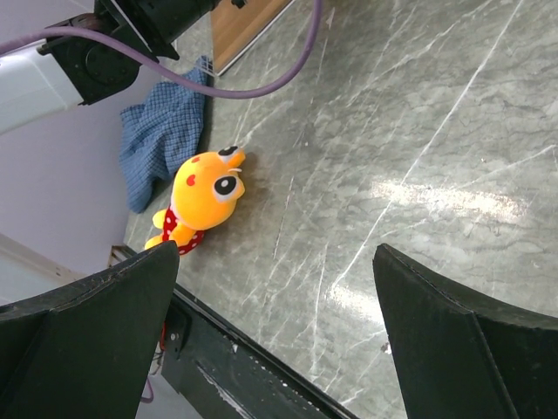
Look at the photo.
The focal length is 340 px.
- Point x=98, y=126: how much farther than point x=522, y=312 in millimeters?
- Approx. 672 millimetres
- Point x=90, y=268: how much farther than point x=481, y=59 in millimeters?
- Approx. 496 millimetres
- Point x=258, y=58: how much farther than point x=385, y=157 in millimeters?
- Approx. 183 millimetres
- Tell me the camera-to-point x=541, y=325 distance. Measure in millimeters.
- Approx. 62 millimetres
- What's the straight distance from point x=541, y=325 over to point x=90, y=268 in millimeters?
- Approx. 888 millimetres
